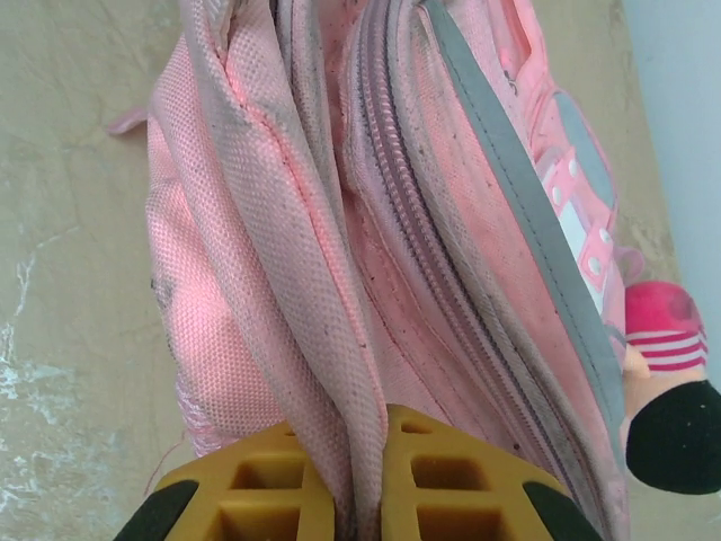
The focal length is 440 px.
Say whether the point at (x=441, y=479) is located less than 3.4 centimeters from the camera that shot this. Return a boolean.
False
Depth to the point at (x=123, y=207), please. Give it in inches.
10.1 inches, roughly.
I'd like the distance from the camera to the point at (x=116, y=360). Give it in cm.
Roughly 24.6 centimeters.
